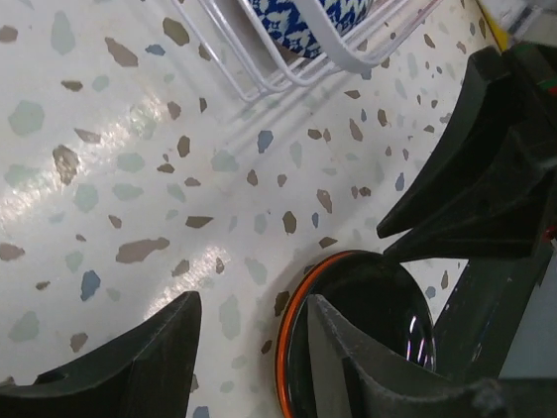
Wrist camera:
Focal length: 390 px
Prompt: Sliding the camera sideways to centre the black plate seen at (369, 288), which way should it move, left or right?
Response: right

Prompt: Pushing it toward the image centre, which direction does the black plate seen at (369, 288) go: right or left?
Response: left

